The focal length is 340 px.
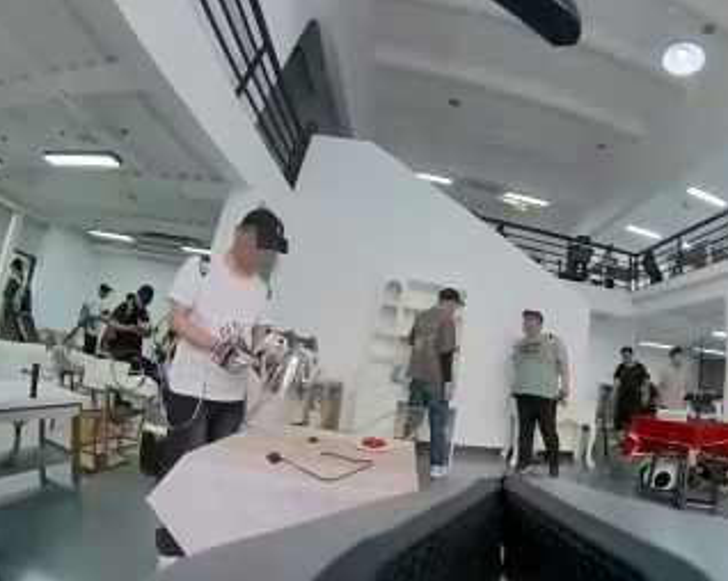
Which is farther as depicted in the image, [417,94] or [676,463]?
[417,94]

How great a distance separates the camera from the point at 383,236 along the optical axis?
160.85 inches

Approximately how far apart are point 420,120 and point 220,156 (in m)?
4.642

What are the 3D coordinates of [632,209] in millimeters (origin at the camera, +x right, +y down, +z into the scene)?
(5604, -1955, 5843)

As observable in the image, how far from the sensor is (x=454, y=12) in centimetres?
423.5

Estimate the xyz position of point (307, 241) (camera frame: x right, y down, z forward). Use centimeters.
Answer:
(-64.8, -55.9, 416.7)

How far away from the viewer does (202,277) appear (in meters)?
1.473

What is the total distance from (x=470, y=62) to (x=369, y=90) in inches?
72.84

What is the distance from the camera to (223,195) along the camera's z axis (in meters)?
4.011

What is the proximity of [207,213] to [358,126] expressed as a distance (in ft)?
9.998

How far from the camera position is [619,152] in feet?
17.258

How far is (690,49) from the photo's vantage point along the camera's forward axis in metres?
2.381

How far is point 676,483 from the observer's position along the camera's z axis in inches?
75.17

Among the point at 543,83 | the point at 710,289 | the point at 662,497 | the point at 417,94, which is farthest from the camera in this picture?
the point at 417,94

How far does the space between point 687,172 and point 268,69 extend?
7035 millimetres

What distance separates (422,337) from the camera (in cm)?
328.7

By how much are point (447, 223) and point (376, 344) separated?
1.654 metres

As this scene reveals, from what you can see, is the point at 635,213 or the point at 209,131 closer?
the point at 209,131

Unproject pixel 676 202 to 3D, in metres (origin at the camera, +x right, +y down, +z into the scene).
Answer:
(6.478, -2.160, 5.306)

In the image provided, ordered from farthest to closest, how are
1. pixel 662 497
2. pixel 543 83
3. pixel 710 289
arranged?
pixel 543 83 > pixel 710 289 > pixel 662 497

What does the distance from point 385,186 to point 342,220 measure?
0.668m

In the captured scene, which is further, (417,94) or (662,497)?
(417,94)

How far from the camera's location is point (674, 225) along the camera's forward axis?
5.957 m
